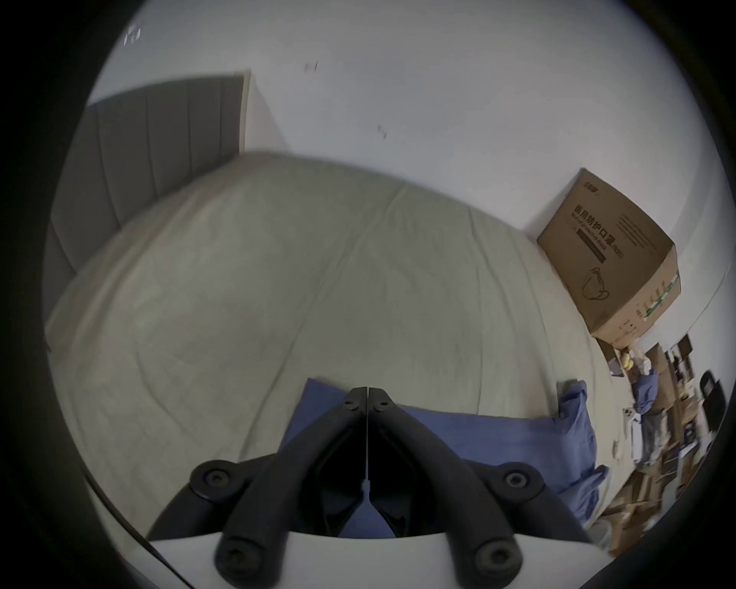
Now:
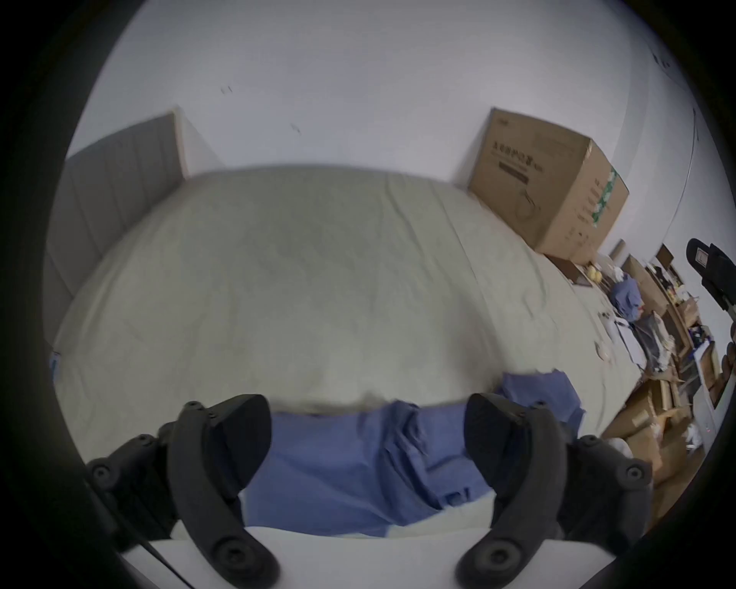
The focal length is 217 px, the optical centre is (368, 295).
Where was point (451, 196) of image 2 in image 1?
[529, 254]
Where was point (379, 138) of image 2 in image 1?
[468, 167]
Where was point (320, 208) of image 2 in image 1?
[412, 246]
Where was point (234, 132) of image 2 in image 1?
[309, 113]
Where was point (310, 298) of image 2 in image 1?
[414, 398]
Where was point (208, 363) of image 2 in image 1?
hidden
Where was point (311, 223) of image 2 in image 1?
[405, 270]
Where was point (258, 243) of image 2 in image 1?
[342, 288]
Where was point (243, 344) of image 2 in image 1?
hidden
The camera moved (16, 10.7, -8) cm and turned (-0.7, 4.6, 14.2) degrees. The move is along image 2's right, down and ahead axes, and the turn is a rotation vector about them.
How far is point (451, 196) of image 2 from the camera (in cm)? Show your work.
Same point in image 1: (529, 254)
Lens distortion: too large to triangulate
Estimated depth: about 83.1 cm
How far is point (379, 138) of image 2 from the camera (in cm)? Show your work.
Same point in image 1: (468, 167)
Lens distortion: too large to triangulate
Estimated depth: about 83.7 cm
